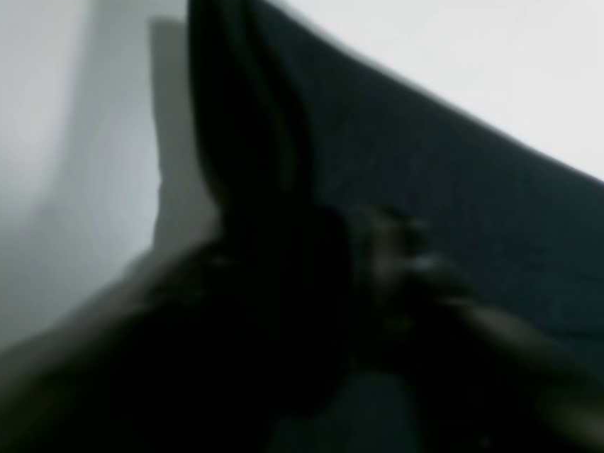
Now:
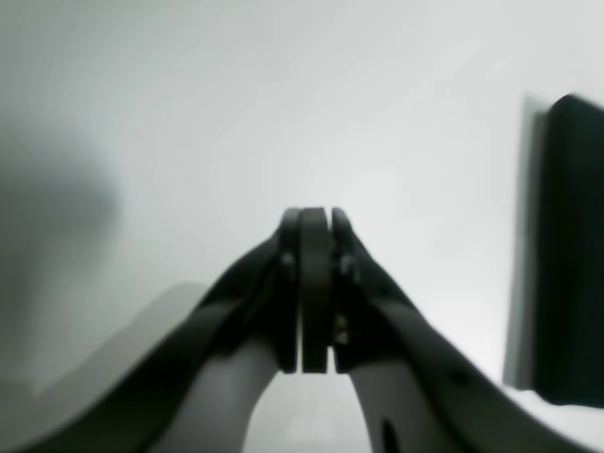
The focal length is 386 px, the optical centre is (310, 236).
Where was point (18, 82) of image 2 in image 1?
out of view
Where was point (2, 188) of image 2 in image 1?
out of view
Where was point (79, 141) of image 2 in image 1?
out of view
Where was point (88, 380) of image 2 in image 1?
out of view
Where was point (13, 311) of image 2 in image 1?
out of view
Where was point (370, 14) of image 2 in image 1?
out of view
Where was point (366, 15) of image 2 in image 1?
out of view
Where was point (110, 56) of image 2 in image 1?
out of view
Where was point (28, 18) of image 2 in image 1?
out of view
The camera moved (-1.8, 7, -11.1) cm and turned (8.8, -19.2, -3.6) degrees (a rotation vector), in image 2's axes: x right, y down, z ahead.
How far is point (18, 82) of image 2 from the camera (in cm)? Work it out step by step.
In image 1: out of view, so can't triangulate
Depth by eye: about 18.0 cm
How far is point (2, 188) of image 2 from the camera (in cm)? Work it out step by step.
In image 1: out of view, so can't triangulate
Depth by eye: about 17.3 cm
